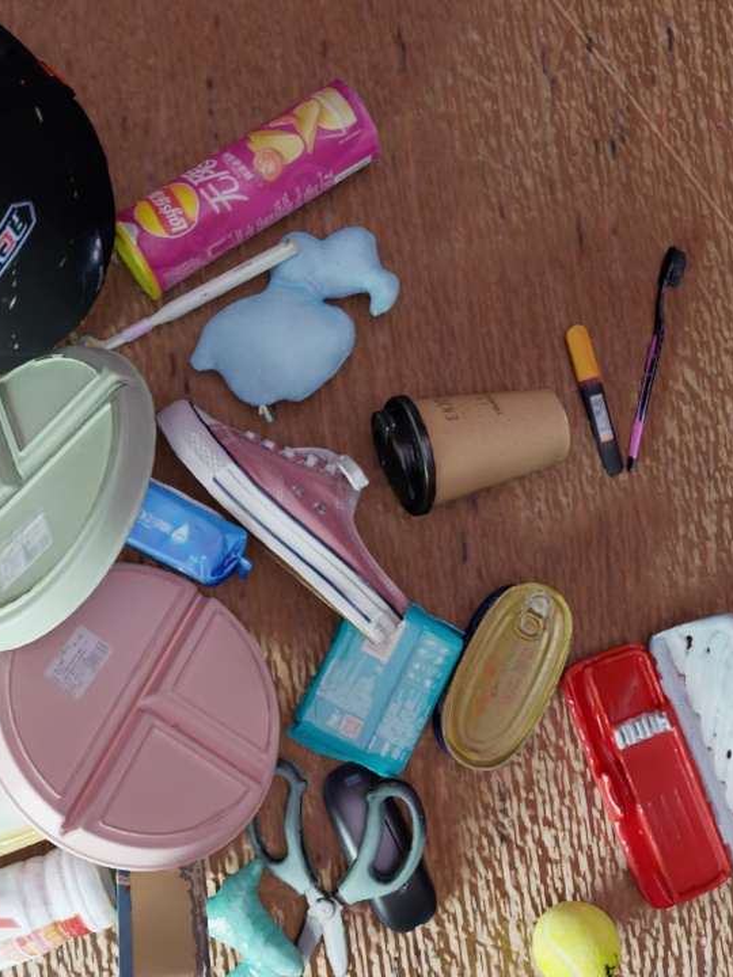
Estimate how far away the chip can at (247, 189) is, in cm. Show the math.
Opposite edges: (125, 264), (366, 110)
Actual size across the line of sight ≈ 21.9 cm
Size in the image = √((366 − 125)² + (264 − 110)²) = 286 px
Focal length ≈ 1250 px
Distance = focal length × actual size / size in the image = 1250 × 21.9 / 286 = 95.7 cm
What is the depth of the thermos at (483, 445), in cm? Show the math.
Opposite edges: (381, 467), (559, 399)
Actual size across the line of sight ≈ 14.5 cm
Size in the image = √((559 − 381)² + (467 − 399)²) = 191 px
Distance = focal length × actual size / size in the image = 1250 × 14.5 / 191 = 94.9 cm
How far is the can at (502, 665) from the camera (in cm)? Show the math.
Opposite edges: (541, 584), (469, 767)
Actual size across the line of sight ≈ 15.1 cm
Size in the image = √((541 − 469)² + (767 − 584)²) = 197 px
Distance = focal length × actual size / size in the image = 1250 × 15.1 / 197 = 95.8 cm
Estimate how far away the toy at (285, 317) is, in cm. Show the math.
Opposite edges: (375, 236), (231, 392)
Actual size across the line of sight ≈ 16.2 cm
Size in the image = √((375 − 231)² + (392 − 236)²) = 212 px
Distance = focal length × actual size / size in the image = 1250 × 16.2 / 212 = 95.5 cm
